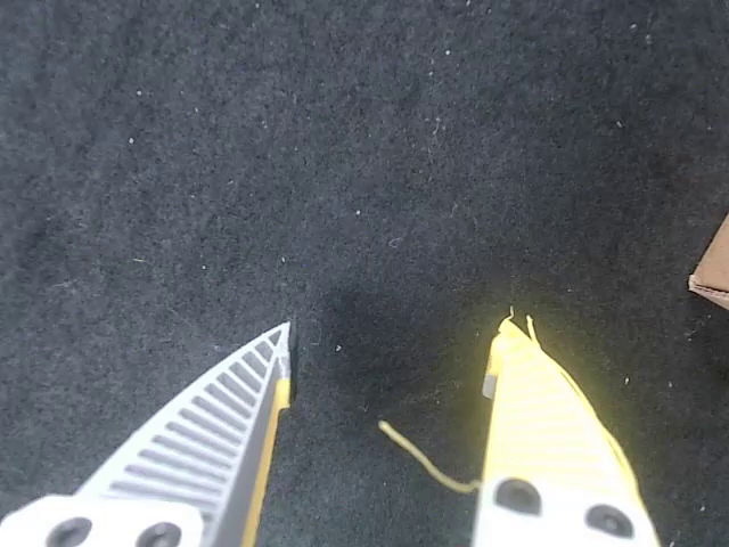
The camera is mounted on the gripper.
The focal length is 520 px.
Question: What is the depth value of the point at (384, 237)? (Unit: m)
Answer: ~0.144 meters

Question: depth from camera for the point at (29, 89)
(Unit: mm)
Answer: ~134 millimeters

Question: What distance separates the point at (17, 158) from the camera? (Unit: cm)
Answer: ~13.6 centimeters

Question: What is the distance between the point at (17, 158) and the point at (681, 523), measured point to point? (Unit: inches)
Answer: ~8.7 inches

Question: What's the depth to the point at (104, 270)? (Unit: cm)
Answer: ~14.0 centimeters

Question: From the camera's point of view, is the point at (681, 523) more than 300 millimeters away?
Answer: no

